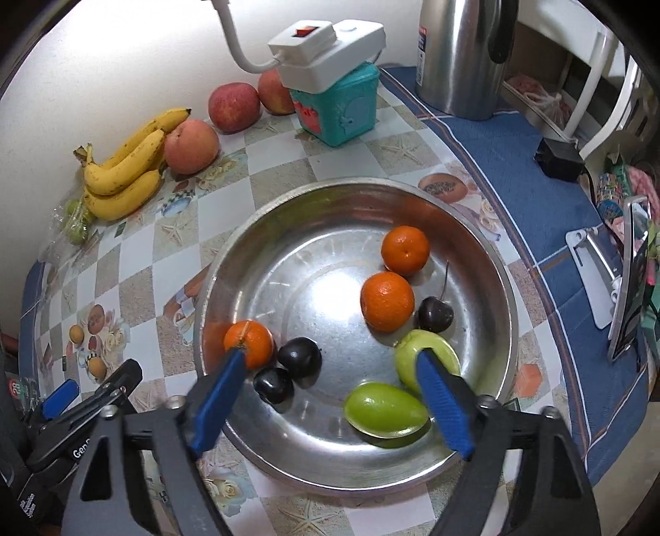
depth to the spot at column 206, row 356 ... 16.4 centimetres
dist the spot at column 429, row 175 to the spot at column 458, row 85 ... 15.9 centimetres
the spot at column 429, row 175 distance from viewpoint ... 22.3 centimetres
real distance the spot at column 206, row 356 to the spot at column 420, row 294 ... 16.9 centimetres
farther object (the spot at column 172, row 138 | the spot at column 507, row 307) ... the spot at column 172, row 138
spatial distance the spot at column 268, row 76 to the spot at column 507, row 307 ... 36.0 centimetres
